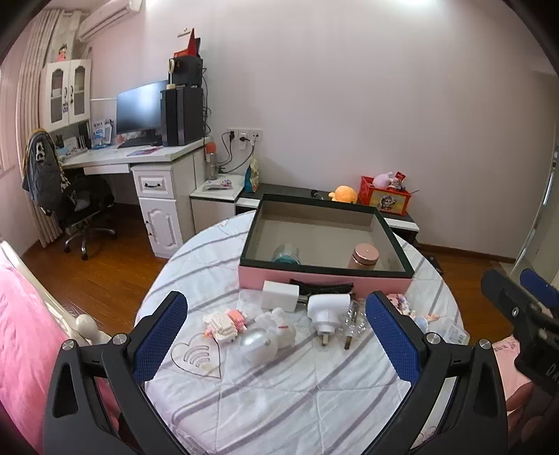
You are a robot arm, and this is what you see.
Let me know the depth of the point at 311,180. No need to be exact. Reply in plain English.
Its depth is about 1.5 metres.
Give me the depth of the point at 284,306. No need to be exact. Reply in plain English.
0.3 metres from the camera.
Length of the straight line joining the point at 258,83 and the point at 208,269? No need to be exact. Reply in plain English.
They're about 1.3 metres apart.
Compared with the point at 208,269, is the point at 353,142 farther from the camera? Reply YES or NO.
YES
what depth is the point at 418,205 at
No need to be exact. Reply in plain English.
That's 1.5 metres.
